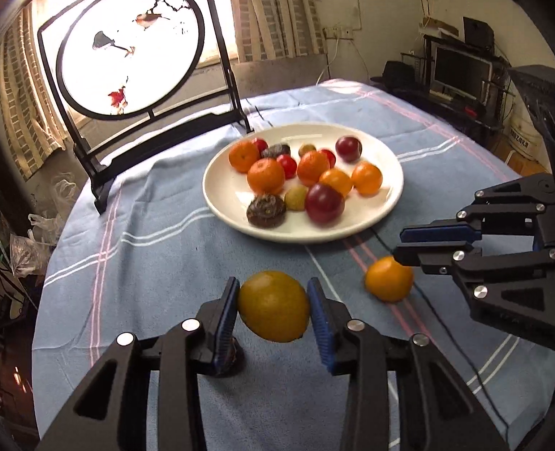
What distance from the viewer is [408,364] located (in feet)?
0.191

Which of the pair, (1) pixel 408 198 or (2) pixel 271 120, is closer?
(1) pixel 408 198

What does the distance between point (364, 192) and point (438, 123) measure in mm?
354

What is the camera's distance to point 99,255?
0.825 feet

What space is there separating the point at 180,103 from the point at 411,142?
1.468 feet

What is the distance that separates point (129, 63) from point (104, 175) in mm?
241

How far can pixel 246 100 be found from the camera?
0.598 metres

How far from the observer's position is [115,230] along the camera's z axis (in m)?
0.284

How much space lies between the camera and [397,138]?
356mm

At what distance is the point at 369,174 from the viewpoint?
233 millimetres

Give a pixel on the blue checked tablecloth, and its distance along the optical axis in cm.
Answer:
(149,266), 22.8 cm

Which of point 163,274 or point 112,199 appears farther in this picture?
point 112,199

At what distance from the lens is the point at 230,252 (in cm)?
22.9

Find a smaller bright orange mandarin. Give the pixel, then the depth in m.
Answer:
(388, 279), 0.157 m

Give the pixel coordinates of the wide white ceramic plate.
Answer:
[236,204]

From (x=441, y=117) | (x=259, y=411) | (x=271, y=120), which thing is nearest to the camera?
(x=259, y=411)

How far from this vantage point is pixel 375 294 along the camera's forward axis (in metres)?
0.170

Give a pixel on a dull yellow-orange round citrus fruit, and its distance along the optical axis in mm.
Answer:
(274,306), 99 mm

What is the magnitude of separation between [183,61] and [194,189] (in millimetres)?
262

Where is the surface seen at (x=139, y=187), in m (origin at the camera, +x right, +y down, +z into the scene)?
(-0.259, -0.073, 0.355)

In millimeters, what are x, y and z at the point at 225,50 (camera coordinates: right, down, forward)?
(-97, -335, 319)
